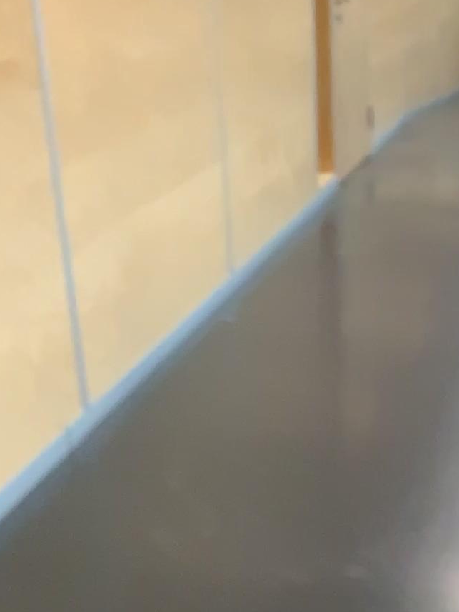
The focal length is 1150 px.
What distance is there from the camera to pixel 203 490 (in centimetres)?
321

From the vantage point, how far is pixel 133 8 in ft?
12.8

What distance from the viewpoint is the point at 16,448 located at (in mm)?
3145

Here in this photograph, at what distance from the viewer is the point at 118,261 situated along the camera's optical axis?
3.83 metres

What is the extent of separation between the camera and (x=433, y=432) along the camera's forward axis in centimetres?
349

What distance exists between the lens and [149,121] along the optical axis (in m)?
4.05

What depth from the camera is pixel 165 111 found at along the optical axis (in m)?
4.19

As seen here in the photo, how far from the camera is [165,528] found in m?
3.01

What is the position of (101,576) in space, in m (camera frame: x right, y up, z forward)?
(-0.31, -0.67, 2.78)

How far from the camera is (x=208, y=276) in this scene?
4.75 m
